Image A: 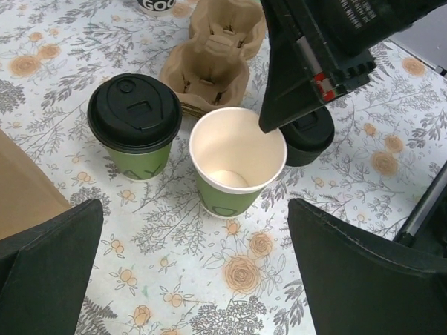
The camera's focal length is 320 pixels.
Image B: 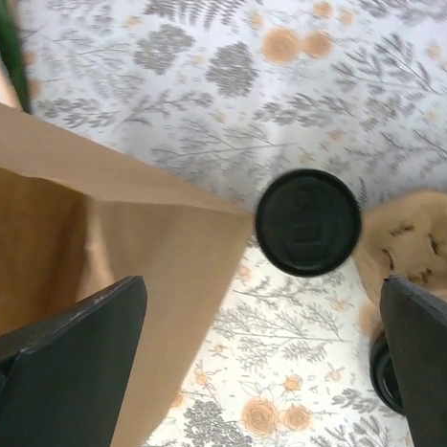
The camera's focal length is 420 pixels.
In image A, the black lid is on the left.
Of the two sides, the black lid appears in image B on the right.
